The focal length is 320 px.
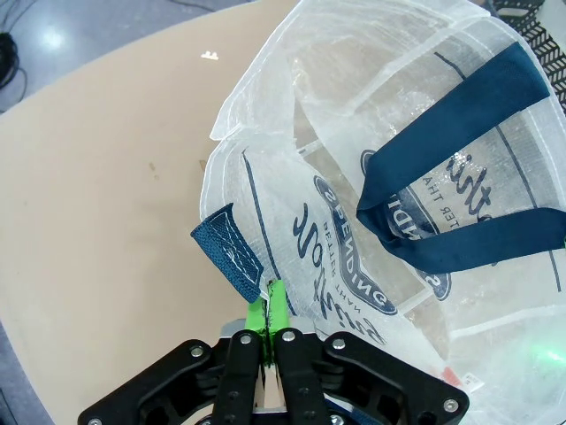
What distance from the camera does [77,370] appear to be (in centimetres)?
33.0

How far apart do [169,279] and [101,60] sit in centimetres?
29.3

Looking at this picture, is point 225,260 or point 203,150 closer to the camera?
point 225,260

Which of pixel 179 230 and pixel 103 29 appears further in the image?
pixel 103 29

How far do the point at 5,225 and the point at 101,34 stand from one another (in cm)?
133.0

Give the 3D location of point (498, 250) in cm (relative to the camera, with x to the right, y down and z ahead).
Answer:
(15.0, 2.3, 18.7)

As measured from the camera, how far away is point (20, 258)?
0.323 m

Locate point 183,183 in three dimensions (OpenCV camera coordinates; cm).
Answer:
(-11.1, -3.7, 34.6)

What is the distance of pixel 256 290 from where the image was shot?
139mm

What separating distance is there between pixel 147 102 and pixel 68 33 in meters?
1.467

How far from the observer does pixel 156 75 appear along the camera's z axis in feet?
1.124

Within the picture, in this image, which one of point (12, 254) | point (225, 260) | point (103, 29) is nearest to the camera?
point (225, 260)

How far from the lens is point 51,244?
1.078ft

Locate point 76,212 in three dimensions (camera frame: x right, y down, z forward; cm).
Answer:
(-24.9, -0.6, 33.3)

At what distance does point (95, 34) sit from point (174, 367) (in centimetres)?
167.3

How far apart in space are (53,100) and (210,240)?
374 mm

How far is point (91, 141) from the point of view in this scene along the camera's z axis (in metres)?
0.335

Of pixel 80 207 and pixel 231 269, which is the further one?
pixel 80 207

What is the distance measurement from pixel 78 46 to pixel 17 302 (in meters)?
1.419

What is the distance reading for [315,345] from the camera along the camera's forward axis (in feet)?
0.350

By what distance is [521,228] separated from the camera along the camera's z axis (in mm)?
170

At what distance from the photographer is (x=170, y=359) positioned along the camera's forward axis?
0.093 metres

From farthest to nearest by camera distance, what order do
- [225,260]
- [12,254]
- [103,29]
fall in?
[103,29]
[12,254]
[225,260]
